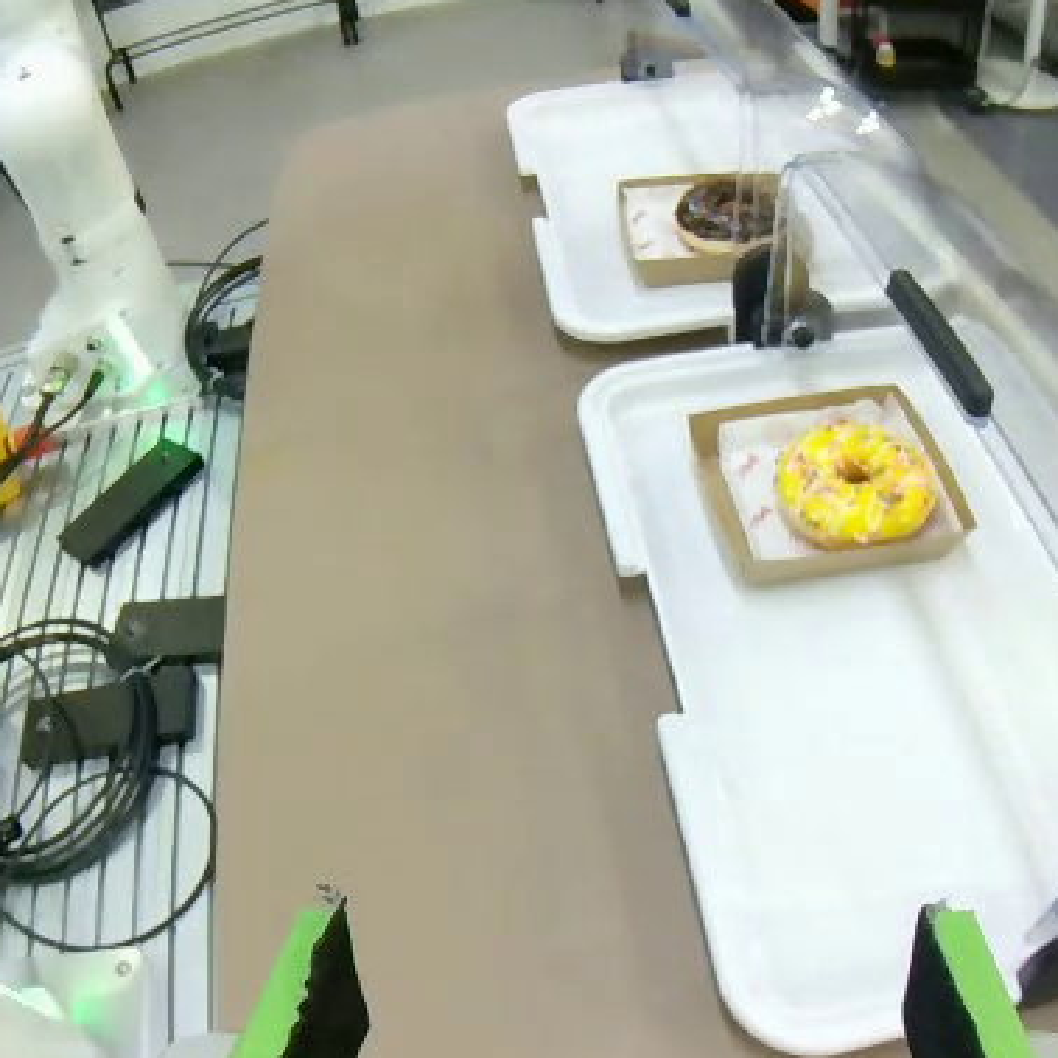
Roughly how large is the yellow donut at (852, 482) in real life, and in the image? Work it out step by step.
True span: about 9.3 cm
Edge pixels: (779, 485), (936, 485)
Span in the image = 936 - 779 = 157 px
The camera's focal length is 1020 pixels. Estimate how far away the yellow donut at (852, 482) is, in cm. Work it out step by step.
Distance = focal length * true span / span in the image = 1020 * 9.3 / 157 = 60.4 cm
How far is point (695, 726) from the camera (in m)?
0.503
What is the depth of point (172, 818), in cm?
69.7
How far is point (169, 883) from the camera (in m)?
0.668
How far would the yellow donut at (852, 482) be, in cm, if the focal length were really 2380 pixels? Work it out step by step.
Distance = focal length * true span / span in the image = 2380 * 9.3 / 157 = 141.0 cm
